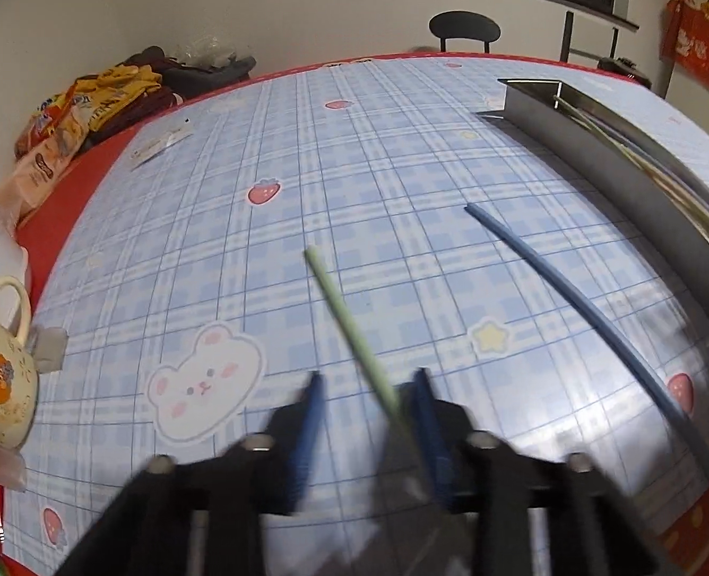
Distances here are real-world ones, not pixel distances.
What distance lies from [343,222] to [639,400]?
0.19 meters

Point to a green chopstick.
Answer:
(347,322)

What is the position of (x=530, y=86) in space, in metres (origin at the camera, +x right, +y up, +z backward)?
(0.171, 0.203, -0.243)

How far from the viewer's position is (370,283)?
0.16 meters

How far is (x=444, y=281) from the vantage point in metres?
0.16

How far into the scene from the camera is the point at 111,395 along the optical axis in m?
0.14

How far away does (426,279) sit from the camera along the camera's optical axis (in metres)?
0.16

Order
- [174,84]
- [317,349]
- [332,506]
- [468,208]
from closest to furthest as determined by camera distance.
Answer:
[332,506]
[317,349]
[468,208]
[174,84]

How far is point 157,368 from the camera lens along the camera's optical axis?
14.5cm

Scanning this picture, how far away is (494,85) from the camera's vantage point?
0.33 metres

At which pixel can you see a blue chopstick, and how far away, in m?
(570,290), 0.143 m

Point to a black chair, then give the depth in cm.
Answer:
(464,27), 79.1 cm

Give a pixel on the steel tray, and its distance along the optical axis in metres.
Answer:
(633,184), 0.153 metres

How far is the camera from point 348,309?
0.504 ft

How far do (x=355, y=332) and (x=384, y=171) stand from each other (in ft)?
0.42

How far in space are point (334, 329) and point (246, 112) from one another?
323mm

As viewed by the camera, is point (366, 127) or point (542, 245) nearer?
point (542, 245)

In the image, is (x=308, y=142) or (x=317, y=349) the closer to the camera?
(x=317, y=349)

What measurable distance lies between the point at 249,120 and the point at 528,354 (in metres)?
0.35

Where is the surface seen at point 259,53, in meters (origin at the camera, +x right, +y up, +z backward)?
(-0.347, 0.842, -0.916)

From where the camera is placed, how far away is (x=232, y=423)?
12.5 cm
